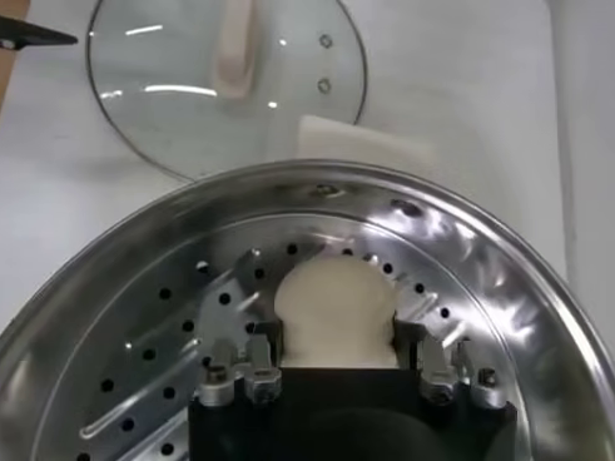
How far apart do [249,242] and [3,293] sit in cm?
25.1

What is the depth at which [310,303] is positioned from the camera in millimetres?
223

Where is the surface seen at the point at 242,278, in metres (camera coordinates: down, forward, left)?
(0.028, 0.244, 0.038)

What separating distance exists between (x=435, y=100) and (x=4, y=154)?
0.44 metres

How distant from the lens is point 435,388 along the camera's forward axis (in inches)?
5.70

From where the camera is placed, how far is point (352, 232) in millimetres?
255

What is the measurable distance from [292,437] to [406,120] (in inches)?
15.52

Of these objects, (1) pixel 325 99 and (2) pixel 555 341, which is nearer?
(2) pixel 555 341

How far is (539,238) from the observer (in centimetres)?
45.7

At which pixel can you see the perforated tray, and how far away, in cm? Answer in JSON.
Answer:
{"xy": [153, 338], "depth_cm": 22.6}

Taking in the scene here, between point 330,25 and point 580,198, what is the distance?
1.142 ft

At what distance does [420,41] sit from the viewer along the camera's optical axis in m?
0.48

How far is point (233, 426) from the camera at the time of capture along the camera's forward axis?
0.13m

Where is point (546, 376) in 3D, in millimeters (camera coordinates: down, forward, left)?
(77, 210, -126)

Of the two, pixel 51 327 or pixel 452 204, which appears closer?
pixel 51 327

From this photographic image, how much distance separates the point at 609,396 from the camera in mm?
190

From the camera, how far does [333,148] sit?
0.722 ft

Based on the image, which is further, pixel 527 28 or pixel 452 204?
pixel 527 28
